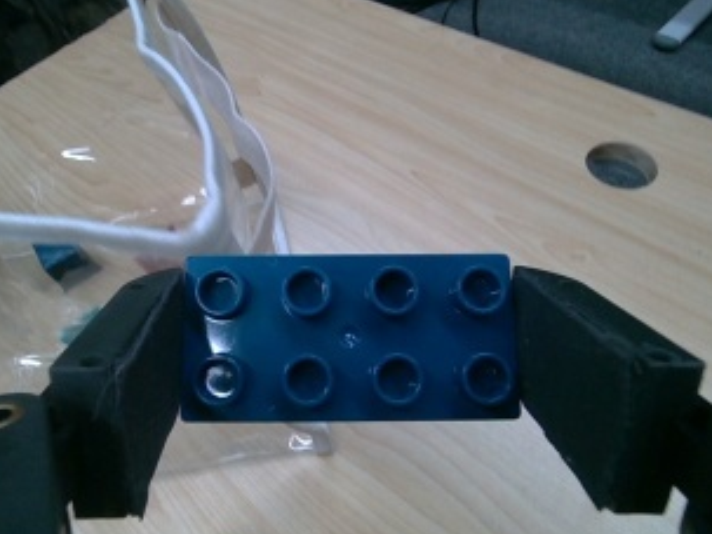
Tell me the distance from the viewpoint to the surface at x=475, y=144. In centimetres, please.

42.9 centimetres

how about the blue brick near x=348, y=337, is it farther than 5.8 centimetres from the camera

Yes

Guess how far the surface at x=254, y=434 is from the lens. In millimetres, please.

301 millimetres

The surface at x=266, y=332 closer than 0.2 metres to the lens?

Yes

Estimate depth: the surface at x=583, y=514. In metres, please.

0.277 metres

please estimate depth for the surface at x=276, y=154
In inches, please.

17.0 inches

